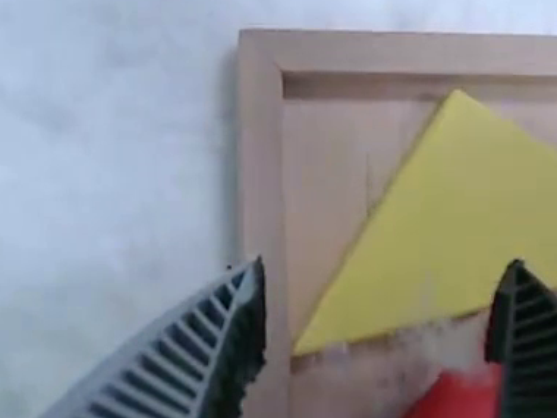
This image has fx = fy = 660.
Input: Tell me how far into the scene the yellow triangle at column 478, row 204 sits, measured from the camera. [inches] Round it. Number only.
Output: 6
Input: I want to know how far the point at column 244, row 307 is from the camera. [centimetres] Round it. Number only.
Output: 11
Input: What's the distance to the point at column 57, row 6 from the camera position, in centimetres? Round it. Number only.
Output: 15
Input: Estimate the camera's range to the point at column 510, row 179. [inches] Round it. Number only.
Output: 6
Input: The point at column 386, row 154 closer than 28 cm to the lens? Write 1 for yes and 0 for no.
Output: 1
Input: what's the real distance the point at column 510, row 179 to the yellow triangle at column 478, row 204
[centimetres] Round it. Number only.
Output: 1
